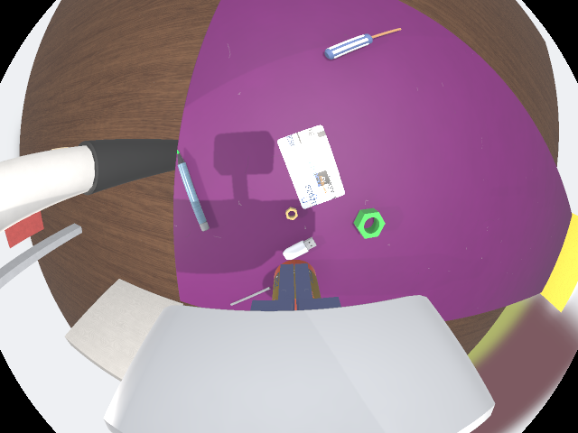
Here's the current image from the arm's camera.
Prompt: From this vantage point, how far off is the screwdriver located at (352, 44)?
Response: 156 mm

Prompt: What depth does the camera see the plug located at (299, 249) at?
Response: 240 mm

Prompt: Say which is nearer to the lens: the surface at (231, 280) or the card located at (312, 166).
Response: the card located at (312, 166)

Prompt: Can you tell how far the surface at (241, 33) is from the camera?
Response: 162 mm

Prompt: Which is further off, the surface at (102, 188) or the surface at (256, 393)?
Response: the surface at (102, 188)

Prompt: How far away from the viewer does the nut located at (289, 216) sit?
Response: 231 mm

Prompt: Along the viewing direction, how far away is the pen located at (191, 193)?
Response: 216 mm

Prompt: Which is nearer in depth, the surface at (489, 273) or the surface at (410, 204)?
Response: the surface at (410, 204)

